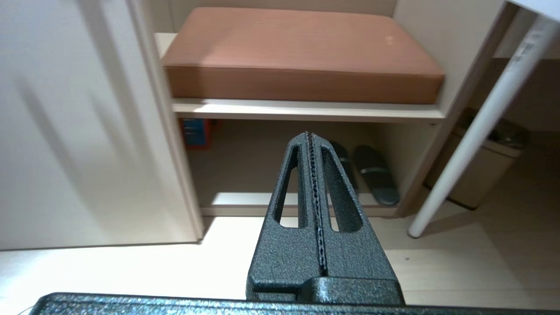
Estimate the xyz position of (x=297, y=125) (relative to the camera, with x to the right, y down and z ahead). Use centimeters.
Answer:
(7.1, -13.8, 121.9)

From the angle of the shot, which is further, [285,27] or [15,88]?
[285,27]

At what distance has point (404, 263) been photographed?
0.875m

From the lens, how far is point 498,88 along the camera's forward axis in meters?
0.581

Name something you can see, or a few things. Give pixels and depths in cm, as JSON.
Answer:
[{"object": "bin", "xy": [485, 163], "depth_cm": 90.7}]

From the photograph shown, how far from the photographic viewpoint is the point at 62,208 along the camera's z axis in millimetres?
738

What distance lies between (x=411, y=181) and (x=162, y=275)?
0.789 m

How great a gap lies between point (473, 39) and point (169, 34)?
0.947m

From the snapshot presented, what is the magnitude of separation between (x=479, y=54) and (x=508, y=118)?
1045 millimetres

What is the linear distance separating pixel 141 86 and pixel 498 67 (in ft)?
2.521

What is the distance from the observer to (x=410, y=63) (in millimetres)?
708

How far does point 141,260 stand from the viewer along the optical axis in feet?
2.772

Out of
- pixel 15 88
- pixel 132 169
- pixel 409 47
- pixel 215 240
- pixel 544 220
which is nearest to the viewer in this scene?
pixel 15 88

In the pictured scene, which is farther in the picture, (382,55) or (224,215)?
(224,215)

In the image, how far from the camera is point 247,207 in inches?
37.37

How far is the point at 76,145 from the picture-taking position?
60.5 cm

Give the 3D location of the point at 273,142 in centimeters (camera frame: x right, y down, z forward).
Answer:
(-3.2, -6.1, 114.4)

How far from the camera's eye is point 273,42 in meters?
0.757
